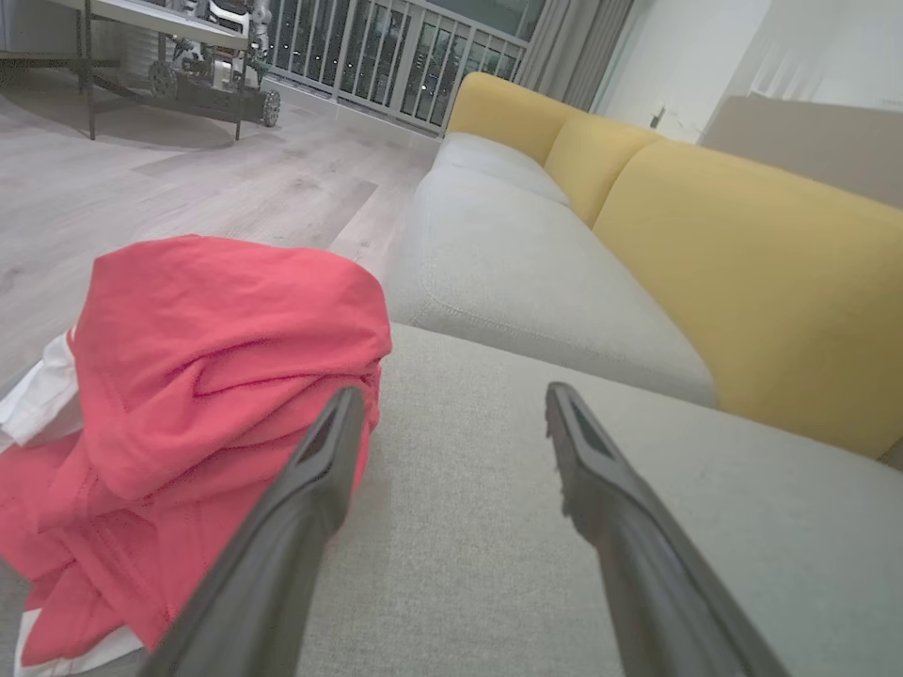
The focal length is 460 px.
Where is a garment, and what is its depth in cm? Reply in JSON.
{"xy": [217, 339], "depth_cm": 19.7}
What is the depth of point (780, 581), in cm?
33.3
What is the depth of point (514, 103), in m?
2.635
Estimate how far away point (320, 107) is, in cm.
358.9
